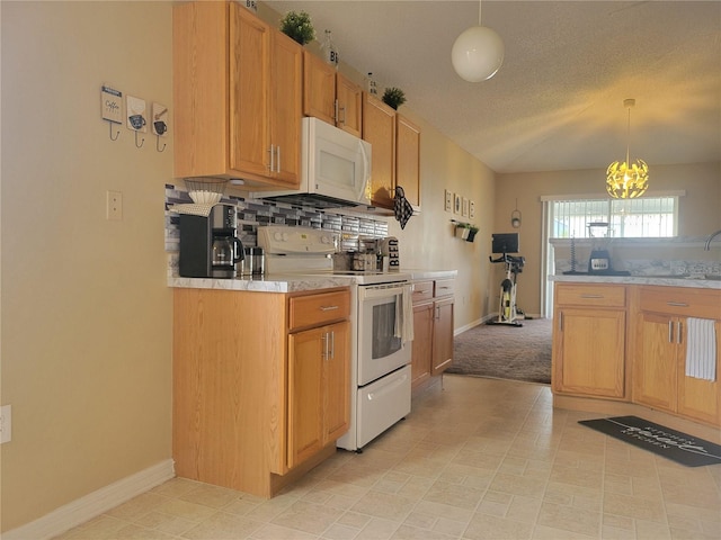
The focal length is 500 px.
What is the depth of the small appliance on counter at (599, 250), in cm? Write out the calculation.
Opposite edges: (599, 221), (599, 273)
Real span ≈ 36.3 cm
Apparent span = 273 − 221 = 52 px
Depth = focal length × real span / apparent span = 500 × 36.3 / 52 = 349.0 cm
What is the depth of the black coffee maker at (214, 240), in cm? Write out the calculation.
Opposite edges: (219, 203), (219, 277)
Real span ≈ 33.2 cm
Apparent span = 277 − 203 = 74 px
Depth = focal length × real span / apparent span = 500 × 33.2 / 74 = 224.3 cm
